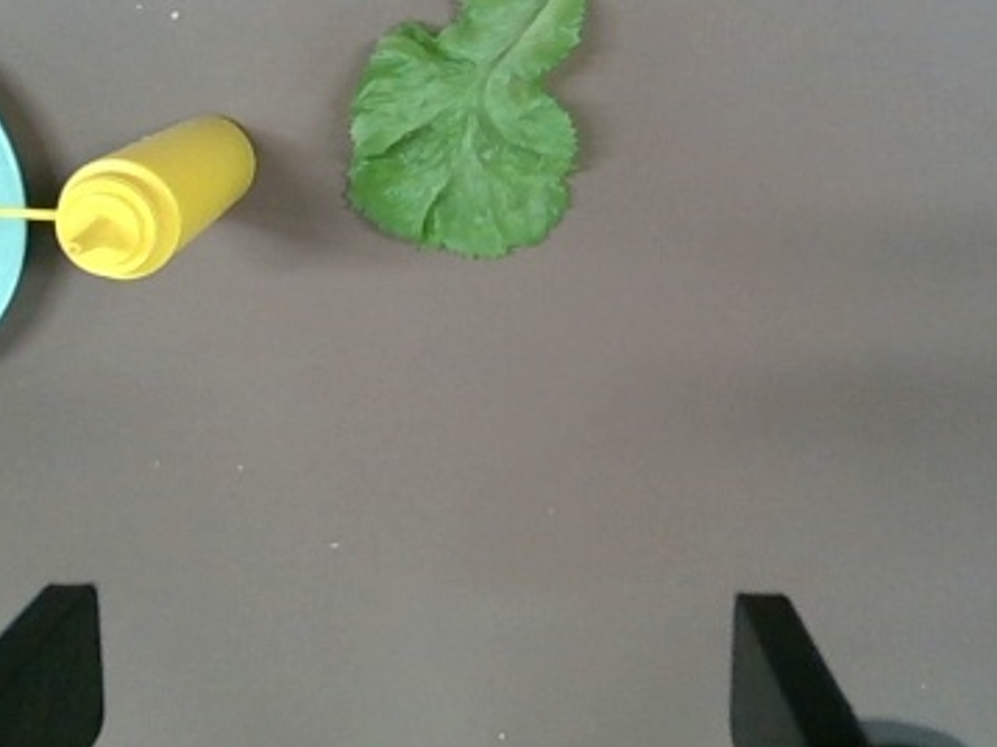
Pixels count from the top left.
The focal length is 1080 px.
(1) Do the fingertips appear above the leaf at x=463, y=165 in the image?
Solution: no
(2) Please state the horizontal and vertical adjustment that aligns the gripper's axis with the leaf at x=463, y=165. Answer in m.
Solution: left 0.002 / up 0.045
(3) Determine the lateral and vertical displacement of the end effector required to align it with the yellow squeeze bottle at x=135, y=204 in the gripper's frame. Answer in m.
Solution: left 0.122 / up 0.039
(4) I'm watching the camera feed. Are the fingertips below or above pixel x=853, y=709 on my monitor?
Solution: above
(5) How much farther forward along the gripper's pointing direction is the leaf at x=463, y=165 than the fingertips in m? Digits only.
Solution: 0.381
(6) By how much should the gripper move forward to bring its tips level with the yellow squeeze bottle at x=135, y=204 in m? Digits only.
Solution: 0.244
